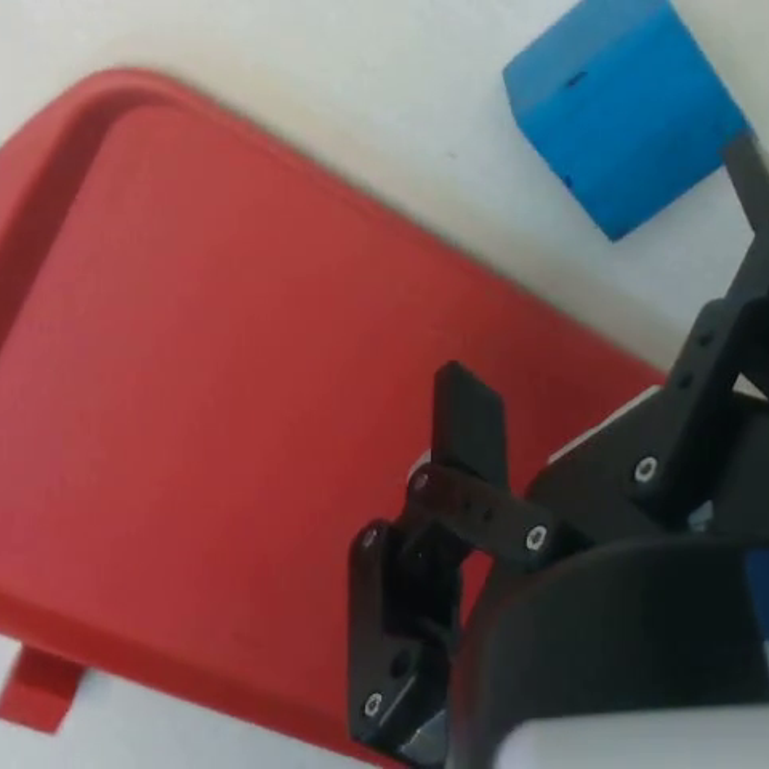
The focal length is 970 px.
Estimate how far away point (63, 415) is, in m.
0.373
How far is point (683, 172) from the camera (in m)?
0.274
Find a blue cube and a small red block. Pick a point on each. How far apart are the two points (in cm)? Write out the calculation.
Blue cube: pixel (628, 109), depth ≈ 26.3 cm
Small red block: pixel (37, 688), depth ≈ 42.3 cm
Difference across the image ≈ 30.4 cm
Depth difference = 42.3 - 26.3 = 16.0 cm
Straight-line distance = √(difference across the image² + depth difference²) = √(30.4² + 16.0²) = 34.4 cm
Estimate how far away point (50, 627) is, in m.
0.431
